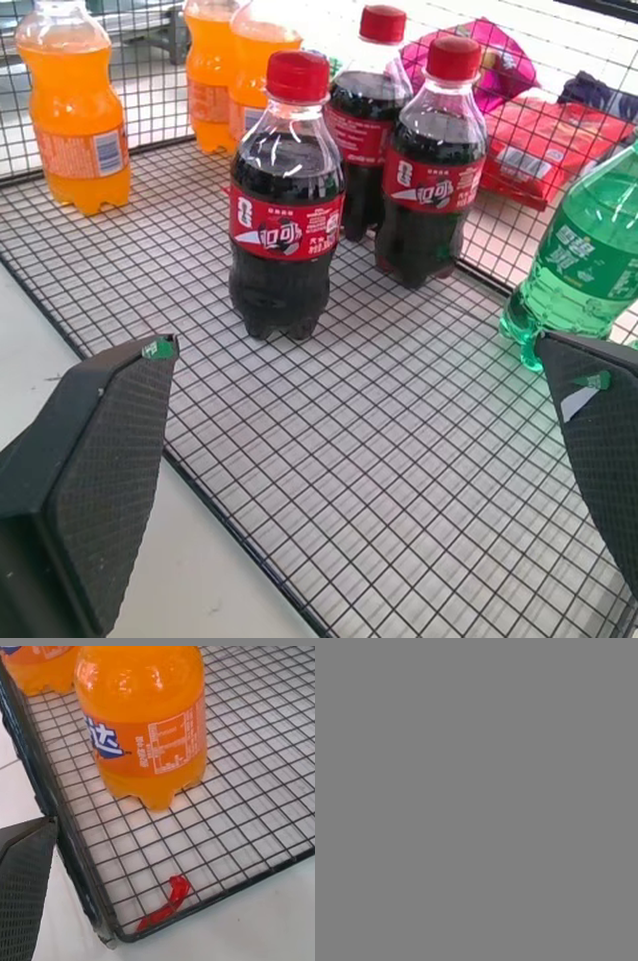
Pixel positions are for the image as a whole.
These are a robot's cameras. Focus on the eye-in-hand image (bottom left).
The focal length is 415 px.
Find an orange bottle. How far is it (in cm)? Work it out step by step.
Position in the image: (137, 684)
Opposite edges: (74, 678), (204, 668)
Apparent size = √((204 - 74)² + (678 - 668)²) = 130 px
True size ≈ 5.9 cm
Distance from the camera = focal length · true size / apparent size = 415 · 5.9 / 130 = 18.8 cm
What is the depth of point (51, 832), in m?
0.10
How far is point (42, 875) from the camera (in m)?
0.09
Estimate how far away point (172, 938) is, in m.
0.18
